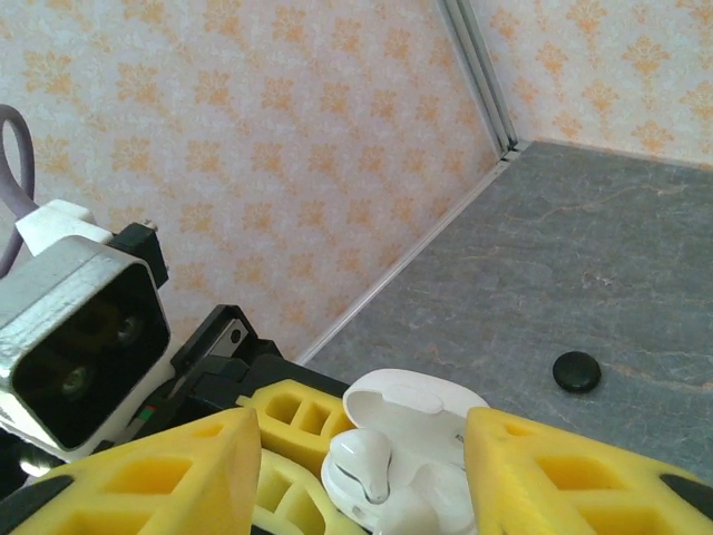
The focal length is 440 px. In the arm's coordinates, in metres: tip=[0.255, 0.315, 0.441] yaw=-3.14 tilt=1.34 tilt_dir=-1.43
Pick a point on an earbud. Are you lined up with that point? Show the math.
Earbud: at (360, 451)
Spot straight below the gripper: (431, 488)
Gap right in the image ≈ -0.014 m
Gap up in the image ≈ 0.007 m
Image right, in the arm's axes = (cos(yaw), sin(yaw)) = (cos(-3.14), sin(-3.14)) = (-1.000, -0.002)
Image up, in the arm's axes = (-sin(yaw), cos(yaw)) = (0.002, -1.000)
Move = gap right · image right + gap up · image up = -0.014 · (-1.000, -0.002) + 0.007 · (0.002, -1.000) = (0.014, -0.007) m
New position = tip + move = (0.255, 0.315) + (0.014, -0.007) = (0.269, 0.308) m
Length of the move = √(0.014² + (-0.007)²) = 0.016 m
Lined up (within 0.02 m)? 0.016 < 0.02, so yes
